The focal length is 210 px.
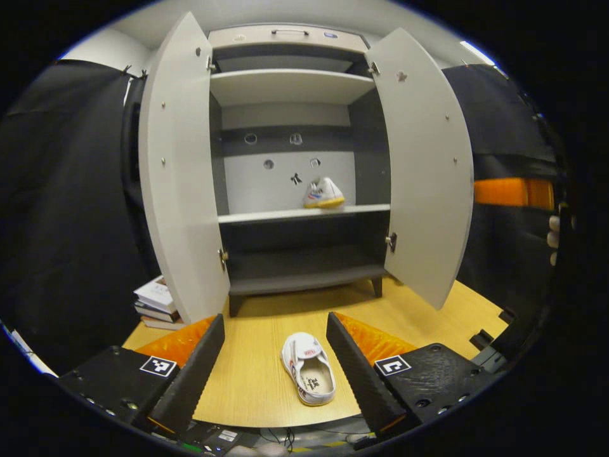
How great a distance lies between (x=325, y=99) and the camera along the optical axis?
0.593 metres

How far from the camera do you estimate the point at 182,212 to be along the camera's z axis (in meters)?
0.250

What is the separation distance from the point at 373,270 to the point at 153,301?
590 millimetres

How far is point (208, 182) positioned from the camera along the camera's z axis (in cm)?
37.3

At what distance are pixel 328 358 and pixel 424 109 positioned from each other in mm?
621

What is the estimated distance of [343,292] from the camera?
23.33 inches

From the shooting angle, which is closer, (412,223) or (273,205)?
(412,223)

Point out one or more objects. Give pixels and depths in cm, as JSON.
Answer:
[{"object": "wood floor", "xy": [257, 374], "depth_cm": 30.2}, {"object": "cabinet", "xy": [288, 127], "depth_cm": 64.4}]

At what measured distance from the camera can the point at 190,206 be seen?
0.282 meters

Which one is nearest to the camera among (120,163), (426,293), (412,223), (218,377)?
(218,377)

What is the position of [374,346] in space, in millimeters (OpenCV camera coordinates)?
(43, 76, 95)

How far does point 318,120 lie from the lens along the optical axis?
658mm

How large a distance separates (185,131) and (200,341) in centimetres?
33.2

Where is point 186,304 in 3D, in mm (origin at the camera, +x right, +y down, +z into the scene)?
(-153, 115, 218)

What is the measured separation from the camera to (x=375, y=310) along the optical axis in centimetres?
49.2

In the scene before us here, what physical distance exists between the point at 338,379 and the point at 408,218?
419mm

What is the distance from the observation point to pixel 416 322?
41.5 cm

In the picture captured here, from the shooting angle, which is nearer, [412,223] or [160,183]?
[160,183]
